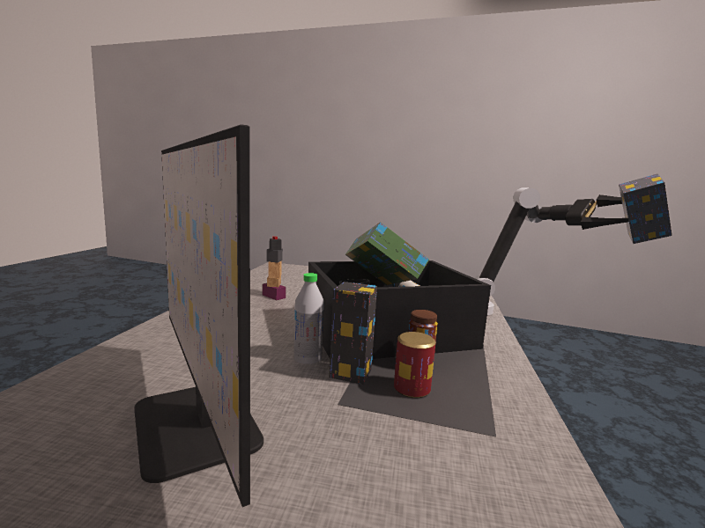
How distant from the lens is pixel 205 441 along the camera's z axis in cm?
59.3

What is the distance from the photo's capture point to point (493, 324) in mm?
1198

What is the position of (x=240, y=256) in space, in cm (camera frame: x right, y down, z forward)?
(-9.5, -0.6, 33.2)

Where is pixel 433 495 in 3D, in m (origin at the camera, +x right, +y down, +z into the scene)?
(0.108, 0.311, 0.527)

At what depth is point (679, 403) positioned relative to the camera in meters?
2.206

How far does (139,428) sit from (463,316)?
0.713 metres

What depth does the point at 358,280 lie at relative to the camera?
1.054 m

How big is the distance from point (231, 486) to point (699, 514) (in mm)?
1809

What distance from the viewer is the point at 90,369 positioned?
80.5cm

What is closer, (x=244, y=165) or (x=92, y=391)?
(x=244, y=165)

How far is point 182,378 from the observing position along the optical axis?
78.7cm

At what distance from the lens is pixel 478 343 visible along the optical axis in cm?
100.1

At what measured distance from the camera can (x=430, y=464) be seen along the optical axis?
1.918 feet

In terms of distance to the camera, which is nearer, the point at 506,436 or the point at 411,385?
the point at 506,436

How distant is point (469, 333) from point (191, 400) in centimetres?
65.0

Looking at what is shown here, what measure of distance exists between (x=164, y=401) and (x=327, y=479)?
333mm
